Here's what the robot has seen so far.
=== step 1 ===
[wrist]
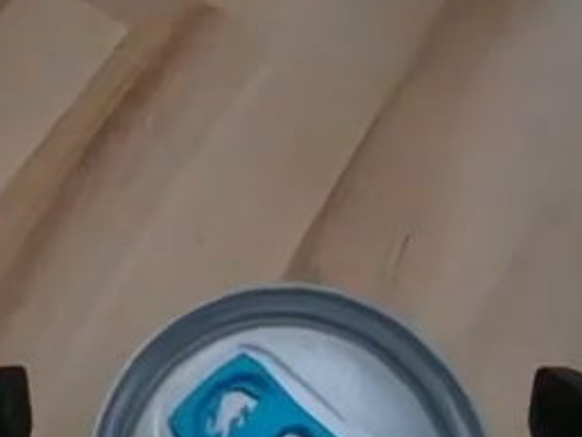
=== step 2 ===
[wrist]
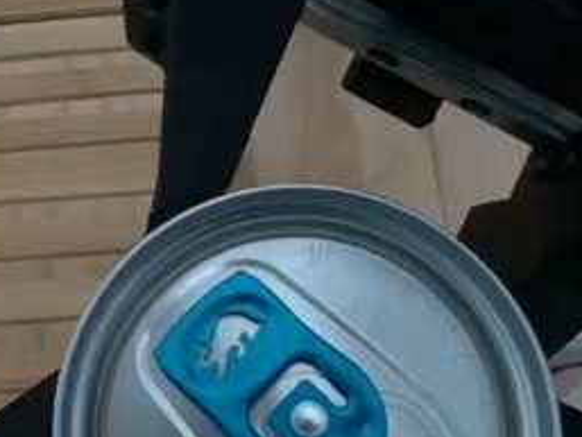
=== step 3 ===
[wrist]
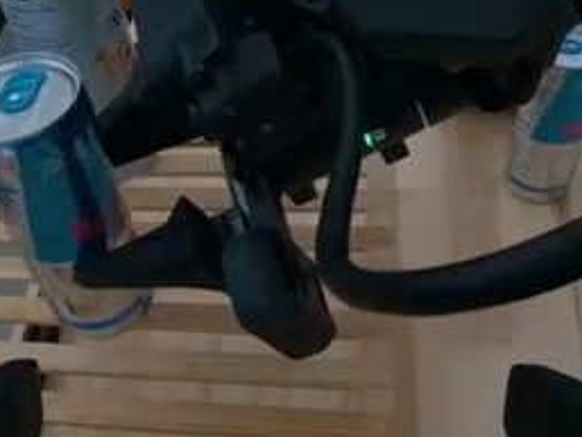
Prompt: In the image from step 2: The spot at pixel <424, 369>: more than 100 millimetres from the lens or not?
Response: No

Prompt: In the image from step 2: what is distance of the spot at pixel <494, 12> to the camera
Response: Roughly 127 millimetres

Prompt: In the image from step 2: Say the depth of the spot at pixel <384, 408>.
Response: Roughly 75 millimetres

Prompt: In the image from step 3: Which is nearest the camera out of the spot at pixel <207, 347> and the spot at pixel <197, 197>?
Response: The spot at pixel <207, 347>

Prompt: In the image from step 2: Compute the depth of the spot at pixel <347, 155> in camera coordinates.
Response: Roughly 515 millimetres

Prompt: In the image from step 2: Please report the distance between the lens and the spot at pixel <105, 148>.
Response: Roughly 306 millimetres

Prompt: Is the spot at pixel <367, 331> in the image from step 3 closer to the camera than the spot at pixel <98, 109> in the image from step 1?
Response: No

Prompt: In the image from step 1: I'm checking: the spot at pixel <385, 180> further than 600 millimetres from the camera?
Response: No

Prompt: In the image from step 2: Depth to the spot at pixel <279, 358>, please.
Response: Roughly 76 millimetres

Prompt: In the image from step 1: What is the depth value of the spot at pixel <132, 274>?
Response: Roughly 232 millimetres

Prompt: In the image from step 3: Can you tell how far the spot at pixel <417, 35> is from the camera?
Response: Roughly 206 millimetres

